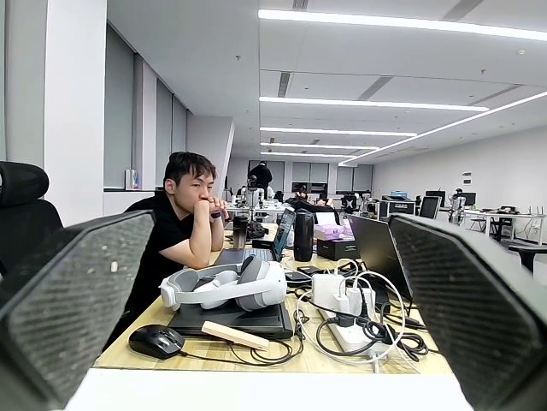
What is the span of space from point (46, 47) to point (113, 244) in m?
1.666

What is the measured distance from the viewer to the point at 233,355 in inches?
19.95

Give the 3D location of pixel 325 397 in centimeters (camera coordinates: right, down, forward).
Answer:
(8.5, 29.5, 41.2)

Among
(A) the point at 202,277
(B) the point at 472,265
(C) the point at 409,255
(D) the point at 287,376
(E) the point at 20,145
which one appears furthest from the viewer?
(E) the point at 20,145

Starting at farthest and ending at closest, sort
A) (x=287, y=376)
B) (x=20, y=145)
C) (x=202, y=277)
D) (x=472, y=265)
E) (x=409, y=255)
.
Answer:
(x=20, y=145), (x=202, y=277), (x=287, y=376), (x=409, y=255), (x=472, y=265)

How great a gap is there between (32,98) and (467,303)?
5.482 ft

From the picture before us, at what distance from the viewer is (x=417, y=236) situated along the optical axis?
0.241 feet

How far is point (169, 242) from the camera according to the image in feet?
3.062

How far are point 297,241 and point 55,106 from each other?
1.321m

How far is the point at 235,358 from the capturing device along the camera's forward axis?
1.636 ft

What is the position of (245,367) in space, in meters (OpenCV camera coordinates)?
(-0.048, 0.286, 0.477)

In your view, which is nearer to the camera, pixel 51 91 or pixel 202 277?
pixel 202 277

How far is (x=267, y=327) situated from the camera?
0.566 metres

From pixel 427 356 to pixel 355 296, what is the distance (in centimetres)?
17.5

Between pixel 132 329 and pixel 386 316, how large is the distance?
24.62 inches

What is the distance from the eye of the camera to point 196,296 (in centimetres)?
60.3

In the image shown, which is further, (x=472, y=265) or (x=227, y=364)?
(x=227, y=364)

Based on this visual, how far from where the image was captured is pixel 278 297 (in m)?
0.596

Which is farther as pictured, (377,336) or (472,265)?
(377,336)

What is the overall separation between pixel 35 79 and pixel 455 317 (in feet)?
5.558

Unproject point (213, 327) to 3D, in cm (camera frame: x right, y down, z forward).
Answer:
(-12.1, 23.8, 53.5)

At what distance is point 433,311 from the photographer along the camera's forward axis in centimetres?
6.8

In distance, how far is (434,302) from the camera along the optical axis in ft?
0.221
